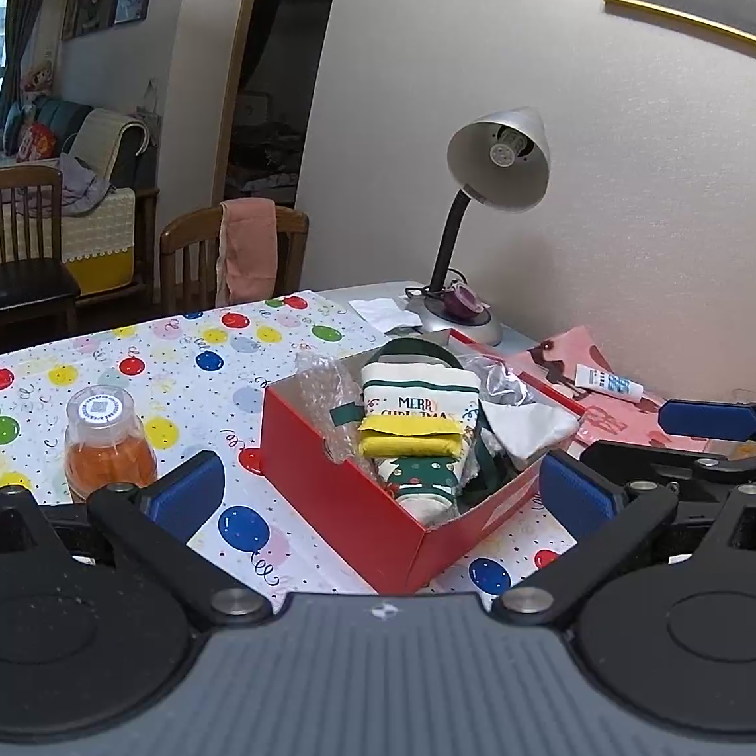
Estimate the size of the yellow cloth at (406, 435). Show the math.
Actual span ≈ 8.5 cm
Opposite edges: (360, 435), (461, 436)
Span in the image = √((461 - 360)² + (436 - 435)²) = 101 px
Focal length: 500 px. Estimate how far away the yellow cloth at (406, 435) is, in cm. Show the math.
Depth = focal length · actual span / span in the image = 500 · 8.5 / 101 = 42.1 cm
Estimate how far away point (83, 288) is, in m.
1.701
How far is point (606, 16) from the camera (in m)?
0.666
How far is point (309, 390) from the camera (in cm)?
44.1
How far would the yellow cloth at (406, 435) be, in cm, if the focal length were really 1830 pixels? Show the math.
Depth = focal length · actual span / span in the image = 1830 · 8.5 / 101 = 154.0 cm
